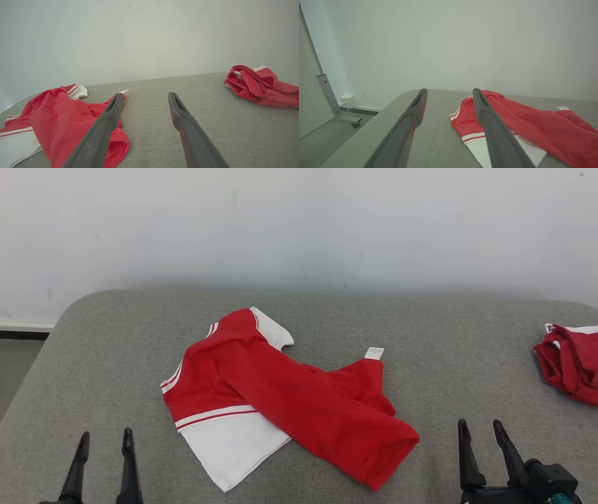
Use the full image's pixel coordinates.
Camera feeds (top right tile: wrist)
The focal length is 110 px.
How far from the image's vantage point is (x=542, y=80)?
61.2 centimetres

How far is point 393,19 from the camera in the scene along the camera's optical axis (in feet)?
2.00

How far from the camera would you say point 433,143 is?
261 mm

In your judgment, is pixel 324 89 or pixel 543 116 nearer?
pixel 543 116

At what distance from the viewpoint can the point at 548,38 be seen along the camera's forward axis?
0.54m

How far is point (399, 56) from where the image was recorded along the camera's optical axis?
0.67 meters

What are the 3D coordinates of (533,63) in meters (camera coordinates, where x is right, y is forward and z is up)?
(0.453, 0.589, 0.135)

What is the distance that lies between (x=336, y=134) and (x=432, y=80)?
726 millimetres

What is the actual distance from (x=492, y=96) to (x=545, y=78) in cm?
48.2

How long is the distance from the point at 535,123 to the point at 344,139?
0.96 m

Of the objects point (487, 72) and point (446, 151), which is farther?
point (487, 72)

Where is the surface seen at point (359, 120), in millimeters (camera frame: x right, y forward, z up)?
(-603, 737, -221)

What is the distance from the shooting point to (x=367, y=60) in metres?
0.71

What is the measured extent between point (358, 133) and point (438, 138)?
0.752 ft

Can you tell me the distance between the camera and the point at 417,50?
2.127 feet

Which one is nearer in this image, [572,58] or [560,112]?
[560,112]

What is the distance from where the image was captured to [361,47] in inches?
27.09
